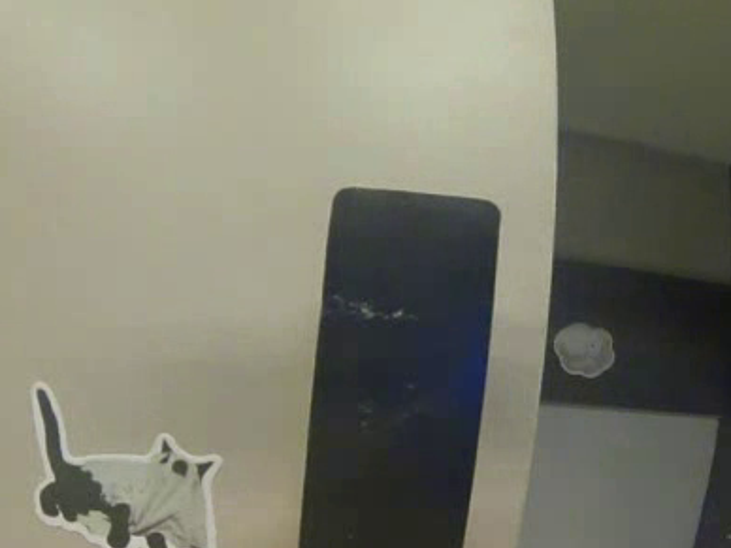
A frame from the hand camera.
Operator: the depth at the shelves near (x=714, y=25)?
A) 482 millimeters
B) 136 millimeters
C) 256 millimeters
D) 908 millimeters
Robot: C
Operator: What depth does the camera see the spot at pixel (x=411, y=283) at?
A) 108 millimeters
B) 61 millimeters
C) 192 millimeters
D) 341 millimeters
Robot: A
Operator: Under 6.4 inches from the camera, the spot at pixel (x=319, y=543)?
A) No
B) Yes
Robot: B
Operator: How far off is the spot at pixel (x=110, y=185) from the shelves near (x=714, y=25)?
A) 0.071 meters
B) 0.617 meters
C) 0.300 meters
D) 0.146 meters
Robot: C
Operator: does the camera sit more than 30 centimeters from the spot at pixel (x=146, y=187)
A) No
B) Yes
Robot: A
